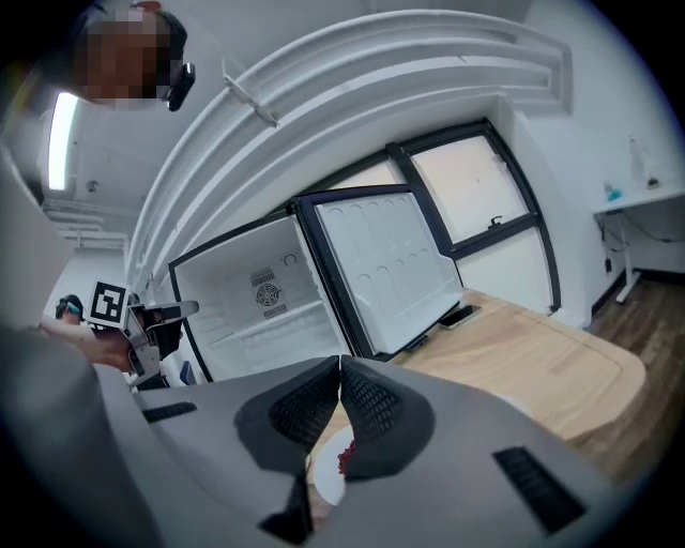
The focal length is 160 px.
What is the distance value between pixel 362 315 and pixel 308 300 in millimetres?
289

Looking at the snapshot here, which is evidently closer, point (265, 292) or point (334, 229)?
point (334, 229)

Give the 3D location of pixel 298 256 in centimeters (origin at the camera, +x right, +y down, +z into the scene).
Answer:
(-16.5, -8.1, 59.0)

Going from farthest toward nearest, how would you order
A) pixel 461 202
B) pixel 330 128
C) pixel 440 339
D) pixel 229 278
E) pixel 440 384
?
1. pixel 461 202
2. pixel 330 128
3. pixel 229 278
4. pixel 440 339
5. pixel 440 384

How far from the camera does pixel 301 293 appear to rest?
1.913 feet

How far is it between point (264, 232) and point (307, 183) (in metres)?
0.94

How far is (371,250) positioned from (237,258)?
1.376 ft

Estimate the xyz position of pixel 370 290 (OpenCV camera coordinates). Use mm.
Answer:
(69, 30, 384)

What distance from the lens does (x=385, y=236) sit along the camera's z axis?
1.395 feet

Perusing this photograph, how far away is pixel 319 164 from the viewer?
3.154 feet

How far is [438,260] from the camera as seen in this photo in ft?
1.52

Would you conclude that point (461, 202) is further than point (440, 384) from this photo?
Yes

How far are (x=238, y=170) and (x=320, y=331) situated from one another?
48.49 inches

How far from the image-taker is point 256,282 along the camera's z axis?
56.0cm

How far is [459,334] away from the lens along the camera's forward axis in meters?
0.37

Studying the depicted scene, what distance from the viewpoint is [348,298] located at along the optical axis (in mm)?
349

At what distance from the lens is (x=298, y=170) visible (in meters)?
0.95
